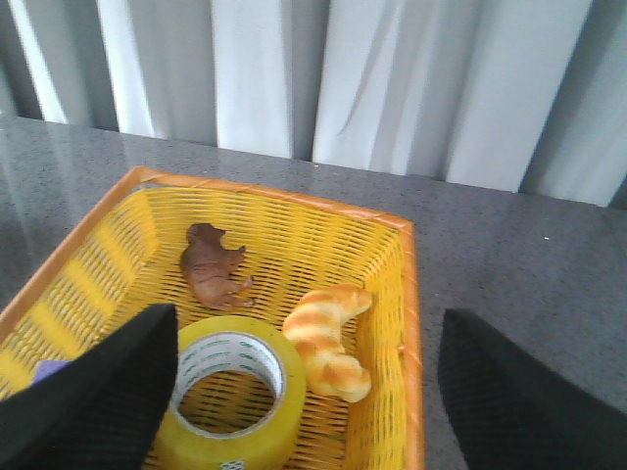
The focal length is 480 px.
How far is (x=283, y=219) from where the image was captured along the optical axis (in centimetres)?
48.9

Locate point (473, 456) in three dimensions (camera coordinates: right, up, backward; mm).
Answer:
(34, -48, -100)

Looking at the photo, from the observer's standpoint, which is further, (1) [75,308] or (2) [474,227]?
(2) [474,227]

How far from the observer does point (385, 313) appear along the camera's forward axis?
0.419 m

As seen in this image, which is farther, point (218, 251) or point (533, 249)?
point (533, 249)

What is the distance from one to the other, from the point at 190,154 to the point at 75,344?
0.329m

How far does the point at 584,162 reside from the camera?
2.027 ft

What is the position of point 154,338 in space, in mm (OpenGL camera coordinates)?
(-32, -24, -99)

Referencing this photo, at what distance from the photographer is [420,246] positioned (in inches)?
21.73

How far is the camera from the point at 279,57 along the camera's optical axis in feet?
1.861

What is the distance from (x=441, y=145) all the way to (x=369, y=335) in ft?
1.107

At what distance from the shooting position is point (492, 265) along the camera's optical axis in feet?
1.772

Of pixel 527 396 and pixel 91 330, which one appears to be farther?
pixel 91 330

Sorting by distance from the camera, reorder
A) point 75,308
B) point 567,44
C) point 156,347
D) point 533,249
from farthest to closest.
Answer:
1. point 533,249
2. point 567,44
3. point 75,308
4. point 156,347

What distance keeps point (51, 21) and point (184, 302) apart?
16.01 inches

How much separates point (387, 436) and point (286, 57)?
42.3cm

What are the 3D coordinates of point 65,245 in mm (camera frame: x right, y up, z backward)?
(-194, -17, -385)

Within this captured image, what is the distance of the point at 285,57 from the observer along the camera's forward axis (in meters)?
0.568

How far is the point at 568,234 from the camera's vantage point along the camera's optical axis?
0.599 m

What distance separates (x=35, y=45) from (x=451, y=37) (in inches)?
19.85

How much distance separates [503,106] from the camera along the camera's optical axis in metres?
0.576

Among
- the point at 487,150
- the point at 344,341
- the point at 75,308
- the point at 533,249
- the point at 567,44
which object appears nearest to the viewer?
the point at 75,308

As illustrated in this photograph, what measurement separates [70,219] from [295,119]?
0.299m
